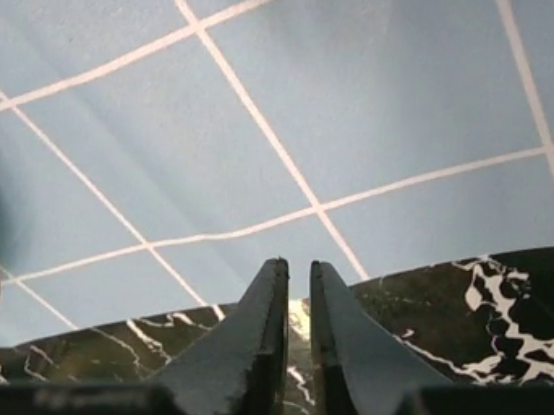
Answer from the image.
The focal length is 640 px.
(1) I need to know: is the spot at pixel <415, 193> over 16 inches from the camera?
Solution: No
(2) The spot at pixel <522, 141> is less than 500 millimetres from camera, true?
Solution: Yes
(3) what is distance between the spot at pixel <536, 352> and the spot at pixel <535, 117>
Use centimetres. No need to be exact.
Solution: Best guess: 14 centimetres.
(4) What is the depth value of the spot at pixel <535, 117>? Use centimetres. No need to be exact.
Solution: The spot at pixel <535, 117> sits about 19 centimetres away.
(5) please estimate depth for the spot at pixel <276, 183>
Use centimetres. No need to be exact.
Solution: The depth is 23 centimetres.
